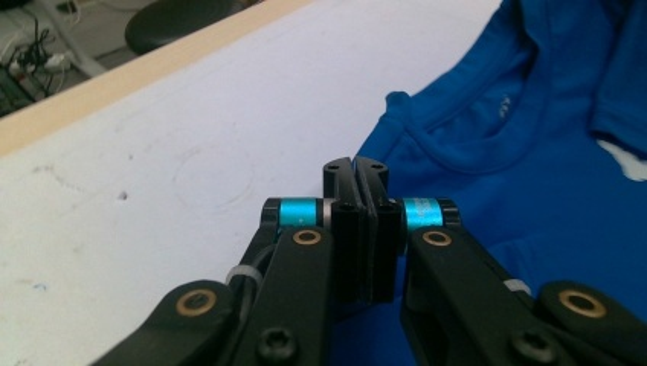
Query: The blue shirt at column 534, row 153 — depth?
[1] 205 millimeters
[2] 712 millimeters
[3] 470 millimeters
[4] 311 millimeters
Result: 1
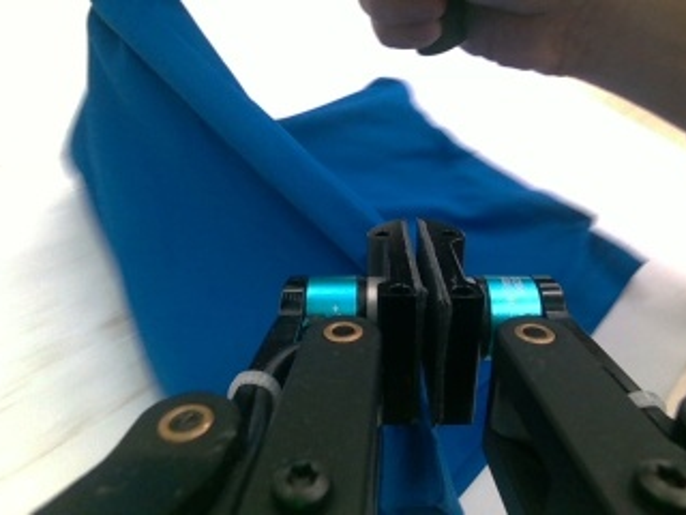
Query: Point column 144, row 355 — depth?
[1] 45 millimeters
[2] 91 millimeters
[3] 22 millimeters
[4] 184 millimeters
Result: 4
